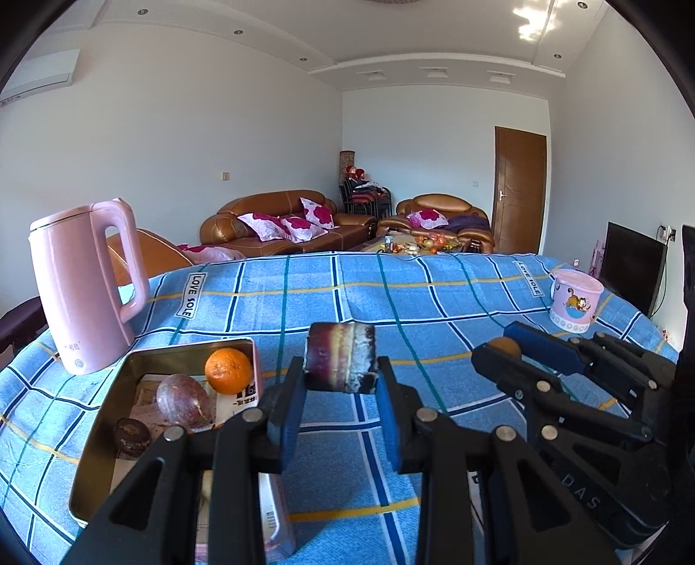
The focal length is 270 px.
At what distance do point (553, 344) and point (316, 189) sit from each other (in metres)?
4.000

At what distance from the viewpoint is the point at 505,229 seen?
3.510 metres

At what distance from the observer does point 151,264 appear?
88.3cm

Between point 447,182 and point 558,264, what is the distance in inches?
150.04

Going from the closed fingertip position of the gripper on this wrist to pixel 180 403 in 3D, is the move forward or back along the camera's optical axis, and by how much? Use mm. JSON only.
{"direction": "forward", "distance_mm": 39}

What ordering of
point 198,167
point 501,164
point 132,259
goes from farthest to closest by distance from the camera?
point 501,164, point 198,167, point 132,259

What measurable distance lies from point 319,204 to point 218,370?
10.868 feet

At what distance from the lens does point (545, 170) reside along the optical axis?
2839 millimetres

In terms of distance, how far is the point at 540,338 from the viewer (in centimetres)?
12.3

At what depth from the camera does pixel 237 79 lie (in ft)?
6.713

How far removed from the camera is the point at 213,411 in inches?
8.39

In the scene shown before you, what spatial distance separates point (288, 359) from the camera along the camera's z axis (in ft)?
0.946

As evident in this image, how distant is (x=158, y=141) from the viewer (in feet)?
5.258

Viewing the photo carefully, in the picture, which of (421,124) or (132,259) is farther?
(421,124)

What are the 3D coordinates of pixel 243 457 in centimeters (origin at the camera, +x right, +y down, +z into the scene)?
(-2.6, 4.4, 5.9)

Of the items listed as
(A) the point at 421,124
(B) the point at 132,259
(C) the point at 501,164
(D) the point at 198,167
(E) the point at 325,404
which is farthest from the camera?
(A) the point at 421,124

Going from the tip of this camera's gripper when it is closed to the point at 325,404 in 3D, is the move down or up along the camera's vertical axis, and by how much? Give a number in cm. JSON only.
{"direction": "down", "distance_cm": 6.3}

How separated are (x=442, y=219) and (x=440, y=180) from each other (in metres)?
0.968

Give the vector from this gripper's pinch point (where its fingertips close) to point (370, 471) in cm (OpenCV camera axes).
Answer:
(2.2, 9.1, 3.2)

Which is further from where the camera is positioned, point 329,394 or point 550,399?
point 329,394

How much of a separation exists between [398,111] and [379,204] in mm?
1706

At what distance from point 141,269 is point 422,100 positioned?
462.2cm

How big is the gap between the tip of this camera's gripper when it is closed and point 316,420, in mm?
109

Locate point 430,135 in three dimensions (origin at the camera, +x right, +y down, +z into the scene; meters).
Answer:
(1.436, -2.557, 3.461)

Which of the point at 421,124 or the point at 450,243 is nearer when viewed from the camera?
the point at 450,243

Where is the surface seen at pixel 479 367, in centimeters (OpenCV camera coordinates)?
(7.7, 3.9, 12.8)

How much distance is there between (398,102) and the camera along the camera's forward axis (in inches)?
135.81
